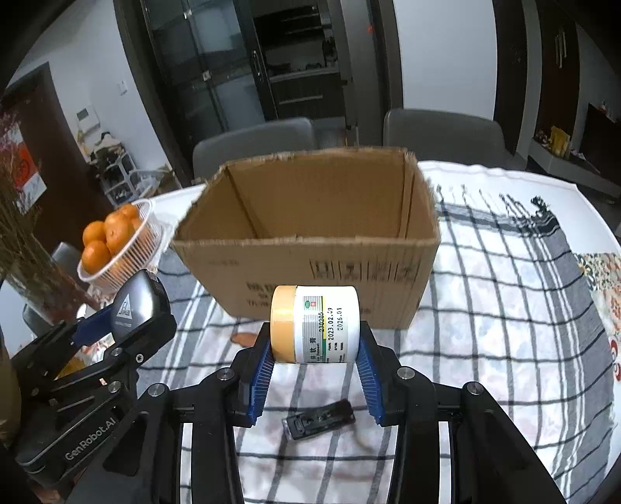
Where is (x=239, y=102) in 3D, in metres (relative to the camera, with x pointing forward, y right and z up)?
(1.165, -0.457, 1.015)

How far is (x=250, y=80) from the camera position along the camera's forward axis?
3.459 feet

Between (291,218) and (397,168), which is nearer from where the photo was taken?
(397,168)

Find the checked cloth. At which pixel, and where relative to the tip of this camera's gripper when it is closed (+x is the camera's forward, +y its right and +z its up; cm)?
[505,310], offset (11.0, 25.3, -2.1)

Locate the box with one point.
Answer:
[311,216]

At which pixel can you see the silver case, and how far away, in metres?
[138,306], 0.114 metres

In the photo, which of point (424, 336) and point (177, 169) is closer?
point (424, 336)

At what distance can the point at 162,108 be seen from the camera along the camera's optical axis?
3.612ft

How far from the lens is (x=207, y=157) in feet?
1.859

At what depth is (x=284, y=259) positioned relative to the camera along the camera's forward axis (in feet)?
0.587

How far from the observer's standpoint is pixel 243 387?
0.234 feet

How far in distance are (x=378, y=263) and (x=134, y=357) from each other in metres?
0.163

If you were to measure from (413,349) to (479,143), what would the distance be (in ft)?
1.887

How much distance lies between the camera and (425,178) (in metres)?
0.187

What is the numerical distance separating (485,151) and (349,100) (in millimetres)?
1083

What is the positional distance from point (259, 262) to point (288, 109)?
326.6 centimetres

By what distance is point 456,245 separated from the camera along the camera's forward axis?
0.322m

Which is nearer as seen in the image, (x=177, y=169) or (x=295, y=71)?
(x=177, y=169)

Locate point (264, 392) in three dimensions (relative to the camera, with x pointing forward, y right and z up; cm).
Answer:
(8.3, -1.9, -4.9)

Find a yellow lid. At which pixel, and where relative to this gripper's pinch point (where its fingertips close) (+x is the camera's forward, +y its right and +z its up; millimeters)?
[283,324], offset (-31, -14, 12)

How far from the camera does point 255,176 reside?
285 millimetres
